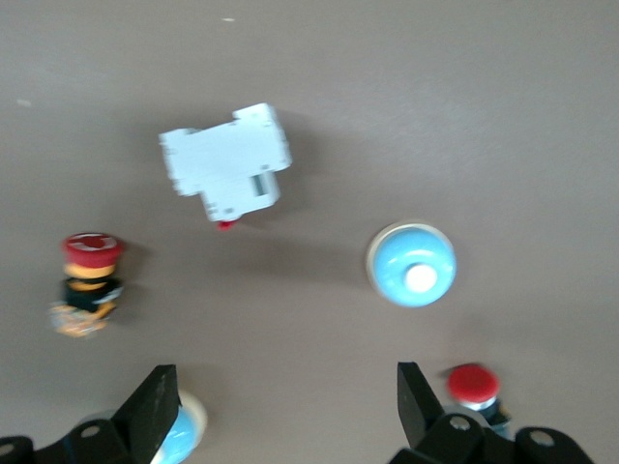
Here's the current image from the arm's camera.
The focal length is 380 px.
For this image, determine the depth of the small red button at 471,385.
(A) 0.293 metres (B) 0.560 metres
(A) 0.293 metres
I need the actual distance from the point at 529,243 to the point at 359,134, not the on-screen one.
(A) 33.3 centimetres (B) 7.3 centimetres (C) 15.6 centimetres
(C) 15.6 centimetres
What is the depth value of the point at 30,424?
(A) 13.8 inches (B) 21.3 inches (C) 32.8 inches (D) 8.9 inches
(A) 13.8 inches
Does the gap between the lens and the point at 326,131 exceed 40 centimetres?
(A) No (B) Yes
(A) No
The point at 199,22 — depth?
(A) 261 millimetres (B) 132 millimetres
(A) 261 millimetres
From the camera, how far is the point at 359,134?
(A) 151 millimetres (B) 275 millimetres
(B) 275 millimetres
